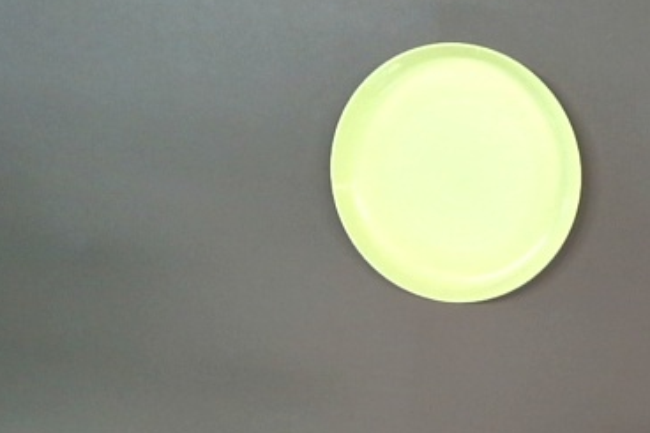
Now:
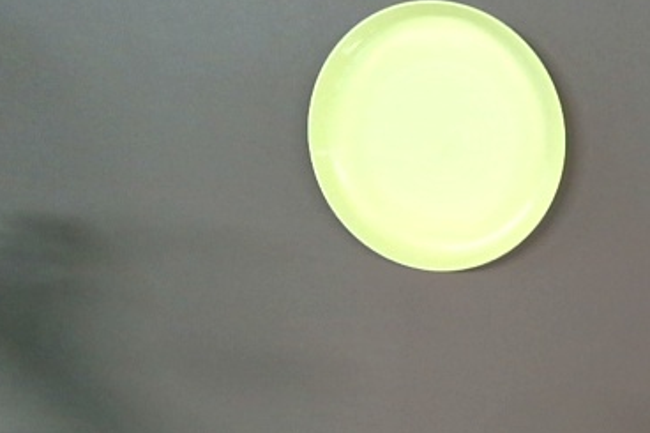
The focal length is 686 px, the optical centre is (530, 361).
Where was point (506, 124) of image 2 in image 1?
[523, 162]
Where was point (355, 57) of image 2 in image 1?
[380, 94]
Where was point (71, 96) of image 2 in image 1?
[99, 121]
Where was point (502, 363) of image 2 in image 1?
[511, 393]
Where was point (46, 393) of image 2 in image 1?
[54, 411]
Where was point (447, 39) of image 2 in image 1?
[470, 80]
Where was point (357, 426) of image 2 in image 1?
out of view
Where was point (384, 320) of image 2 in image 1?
[396, 348]
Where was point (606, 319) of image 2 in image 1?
[615, 353]
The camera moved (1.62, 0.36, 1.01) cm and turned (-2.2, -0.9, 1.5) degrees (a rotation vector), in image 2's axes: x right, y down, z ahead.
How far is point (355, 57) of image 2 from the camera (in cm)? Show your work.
In image 1: (380, 94)
Lens distortion: small
With the camera's turn undone = (380, 94) rotated by (2.2, 0.9, -1.5) degrees = (382, 68)
Parallax in x = 382 - 355 = 27 px
Pixels from centre = 382 - 530 = -148 px
Depth = (focal length · move right - pixels from centre · move ahead) / parallax = (686 · 1.62 - (-148) · 1.01) / 27 = (1111.32 - (-149.48)) / 27 = 1260.8 / 27 = 46.7 cm
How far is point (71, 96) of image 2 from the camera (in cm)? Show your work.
In image 1: (99, 121)
Lens distortion: too large to triangulate
Estimated depth ≈ 50.9 cm
